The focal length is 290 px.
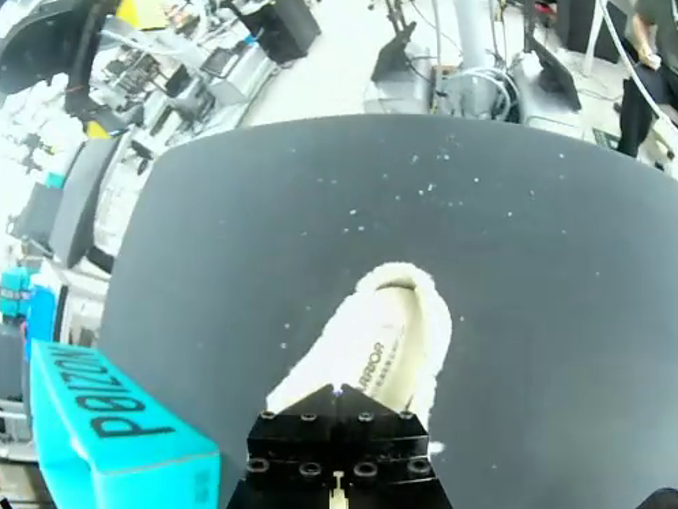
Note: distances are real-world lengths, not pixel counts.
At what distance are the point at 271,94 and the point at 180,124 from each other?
34.54 inches

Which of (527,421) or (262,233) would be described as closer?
(527,421)

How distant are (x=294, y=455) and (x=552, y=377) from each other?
20.5cm

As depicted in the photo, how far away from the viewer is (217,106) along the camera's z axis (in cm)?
175.8

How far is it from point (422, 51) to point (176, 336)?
1.260 meters

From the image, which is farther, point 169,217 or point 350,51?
point 350,51

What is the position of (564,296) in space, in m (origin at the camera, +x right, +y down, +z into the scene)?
(0.181, 0.028, 0.178)

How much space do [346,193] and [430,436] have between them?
23.1cm

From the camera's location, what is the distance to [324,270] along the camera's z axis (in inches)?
10.33

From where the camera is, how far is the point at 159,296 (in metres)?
0.349

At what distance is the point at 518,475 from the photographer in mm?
142

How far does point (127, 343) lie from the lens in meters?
0.356

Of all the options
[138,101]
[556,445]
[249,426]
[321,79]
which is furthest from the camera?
[138,101]

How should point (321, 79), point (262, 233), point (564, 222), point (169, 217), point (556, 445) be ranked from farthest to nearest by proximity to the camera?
point (321, 79) > point (169, 217) > point (262, 233) > point (564, 222) > point (556, 445)

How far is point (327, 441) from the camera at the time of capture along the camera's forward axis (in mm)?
67

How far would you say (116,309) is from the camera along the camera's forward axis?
397 millimetres

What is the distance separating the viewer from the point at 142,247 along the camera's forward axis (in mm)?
411

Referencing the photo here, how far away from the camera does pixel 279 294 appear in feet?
0.894

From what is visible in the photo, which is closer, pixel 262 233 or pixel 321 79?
pixel 262 233

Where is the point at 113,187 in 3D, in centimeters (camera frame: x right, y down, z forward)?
(-232.6, -78.0, 226.5)

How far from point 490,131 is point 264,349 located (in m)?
0.315

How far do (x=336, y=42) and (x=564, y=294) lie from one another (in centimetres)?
222.8

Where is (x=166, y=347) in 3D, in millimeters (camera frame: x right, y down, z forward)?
(-227, 117, 314)
